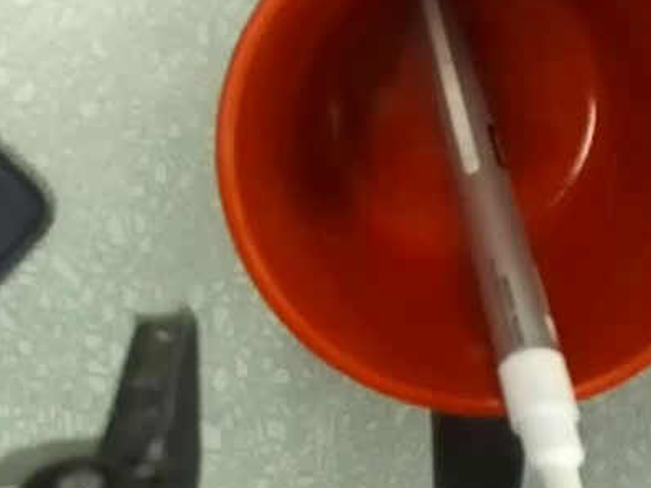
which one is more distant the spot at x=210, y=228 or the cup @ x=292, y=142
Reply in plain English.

Seen from the camera, of the spot at x=210, y=228 and the cup @ x=292, y=142 the further one is the spot at x=210, y=228.

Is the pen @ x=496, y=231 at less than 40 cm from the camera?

Yes.

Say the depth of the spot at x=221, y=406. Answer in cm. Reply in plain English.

The spot at x=221, y=406 is at a depth of 31 cm.

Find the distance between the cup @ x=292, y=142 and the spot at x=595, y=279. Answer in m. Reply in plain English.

The segment joining the cup @ x=292, y=142 and the spot at x=595, y=279 has a length of 0.07 m.

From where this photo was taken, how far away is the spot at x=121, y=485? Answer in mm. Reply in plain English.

The camera sees the spot at x=121, y=485 at a depth of 117 mm.

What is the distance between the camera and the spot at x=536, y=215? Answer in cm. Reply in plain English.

The distance between the lens and the spot at x=536, y=215 is 28 cm.

